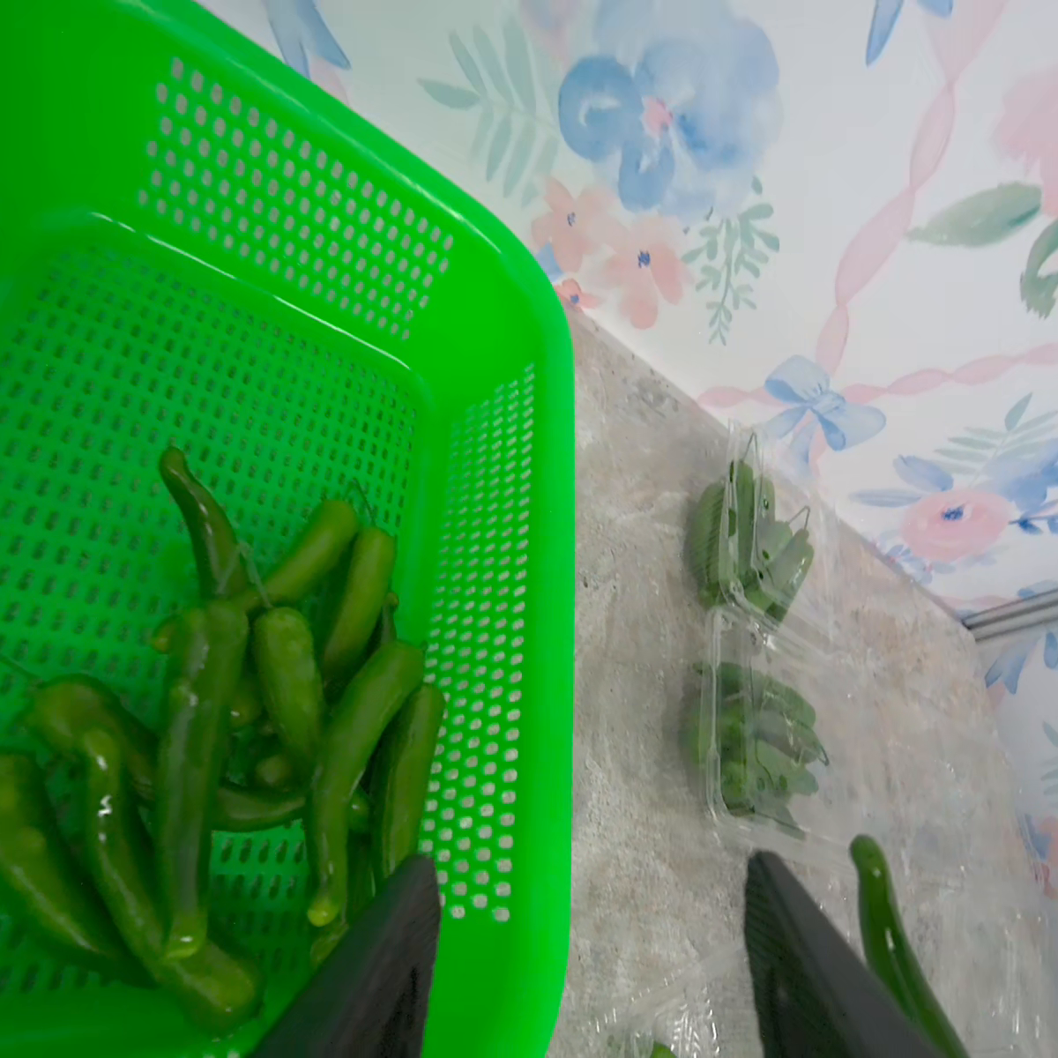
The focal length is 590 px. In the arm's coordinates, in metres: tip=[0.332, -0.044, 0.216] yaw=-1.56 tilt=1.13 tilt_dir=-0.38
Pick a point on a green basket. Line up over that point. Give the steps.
Green basket: at (98, 251)
Where the gripper would land: (321, 890)
Error right in the picture ≈ -0.137 m
Error up in the picture ≈ 0.240 m
Picture right, in the arm's axes = (cos(yaw), sin(yaw)) = (cos(-1.56), sin(-1.56)) = (0.011, -1.000)
Picture up, in the arm's axes = (-sin(yaw), cos(yaw)) = (1.000, 0.011)
Move = error right × picture right + error up × picture up = -0.137 × (0.011, -1.000) + 0.240 × (1.000, 0.011) = (0.238, 0.140) m
Target = tip + move = (0.332, -0.044) + (0.238, 0.140) = (0.570, 0.096) m
Length of the move = √(0.238² + 0.140²) = 0.276 m
Already lined up (within 0.02 m)? 0.276 ≥ 0.02, so no
